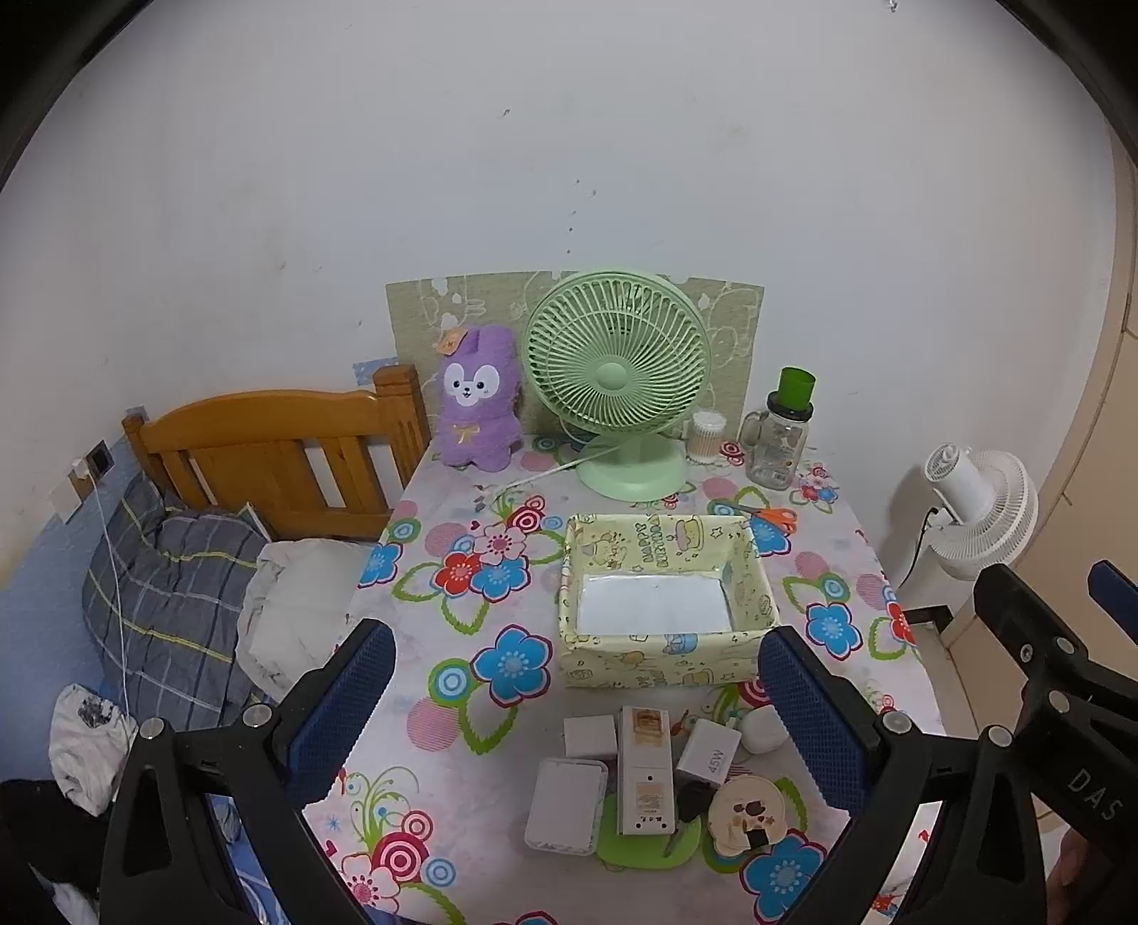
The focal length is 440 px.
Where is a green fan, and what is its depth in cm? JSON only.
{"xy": [614, 348], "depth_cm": 44.2}
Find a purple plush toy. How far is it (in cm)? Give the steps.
Location: (480, 428)
Endpoints: (479, 328), (479, 468)
Apparent size = 468 - 328 = 140 px
Actual size: about 22.1 cm
Distance from the camera = focal length * actual size / apparent size = 440 * 22.1 / 140 = 69.5 cm
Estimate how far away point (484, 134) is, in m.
0.45
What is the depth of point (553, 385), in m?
0.50
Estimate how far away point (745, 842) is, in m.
0.27
